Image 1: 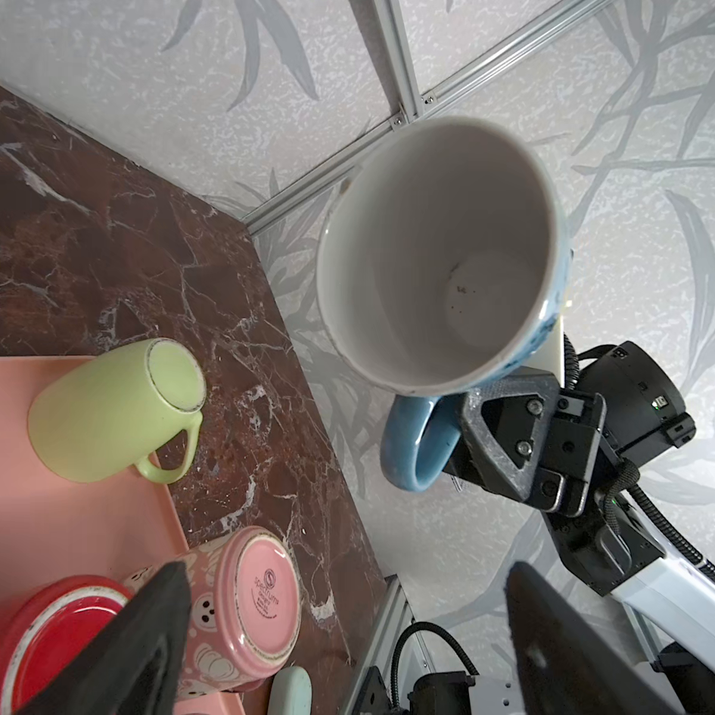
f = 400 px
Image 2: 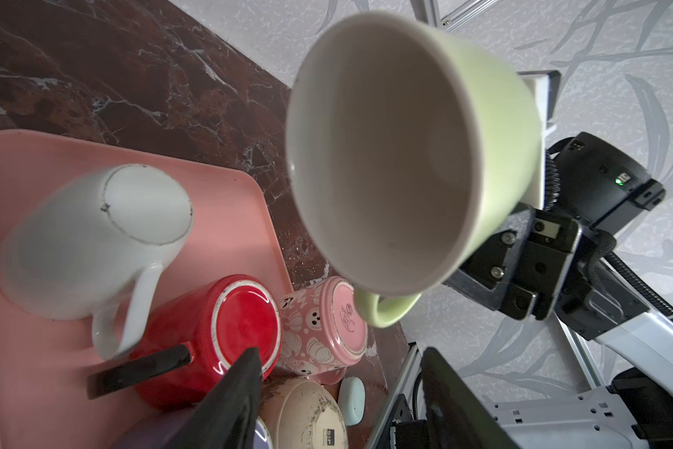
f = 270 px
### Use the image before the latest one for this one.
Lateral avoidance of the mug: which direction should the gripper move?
Right.

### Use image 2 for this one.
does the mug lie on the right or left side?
Left.

